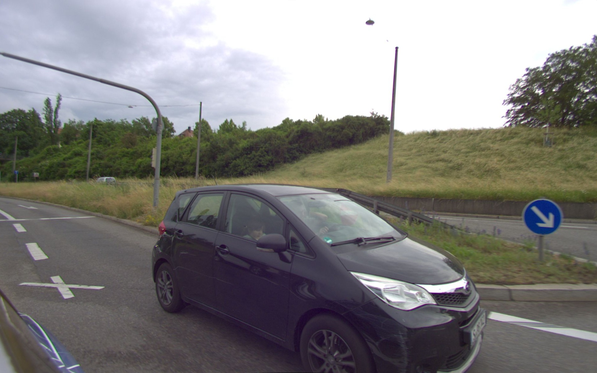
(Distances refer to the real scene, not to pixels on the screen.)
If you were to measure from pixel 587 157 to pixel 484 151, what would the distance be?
6.86 meters

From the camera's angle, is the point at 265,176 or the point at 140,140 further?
the point at 140,140

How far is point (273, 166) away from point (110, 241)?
29.9 metres

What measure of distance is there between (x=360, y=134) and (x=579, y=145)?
67.3 feet

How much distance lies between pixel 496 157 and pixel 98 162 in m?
65.1

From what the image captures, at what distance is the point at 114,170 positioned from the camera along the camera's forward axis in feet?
182

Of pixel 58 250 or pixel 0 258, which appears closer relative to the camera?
pixel 0 258

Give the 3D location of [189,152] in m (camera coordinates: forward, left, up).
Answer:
(47.29, 15.84, 4.91)

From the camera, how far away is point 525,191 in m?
17.5

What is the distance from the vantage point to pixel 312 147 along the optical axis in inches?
1599

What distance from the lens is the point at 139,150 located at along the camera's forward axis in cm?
5857

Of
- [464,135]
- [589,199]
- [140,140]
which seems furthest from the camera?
[140,140]

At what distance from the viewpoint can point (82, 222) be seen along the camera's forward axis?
1436 centimetres

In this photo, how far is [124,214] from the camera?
14381 millimetres

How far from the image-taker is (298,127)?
41282mm

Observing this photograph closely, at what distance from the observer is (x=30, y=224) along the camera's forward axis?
45.6 ft

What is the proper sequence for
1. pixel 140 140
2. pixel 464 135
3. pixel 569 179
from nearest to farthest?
pixel 569 179, pixel 464 135, pixel 140 140

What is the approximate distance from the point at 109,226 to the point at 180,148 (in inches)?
1709

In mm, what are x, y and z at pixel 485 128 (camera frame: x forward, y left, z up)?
(34579, -21404, 6185)

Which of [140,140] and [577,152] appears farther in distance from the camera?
[140,140]

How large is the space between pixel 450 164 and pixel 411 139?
9417 millimetres

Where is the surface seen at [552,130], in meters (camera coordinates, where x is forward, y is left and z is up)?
(29.74, -24.75, 5.12)

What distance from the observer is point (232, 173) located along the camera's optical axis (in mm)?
39065
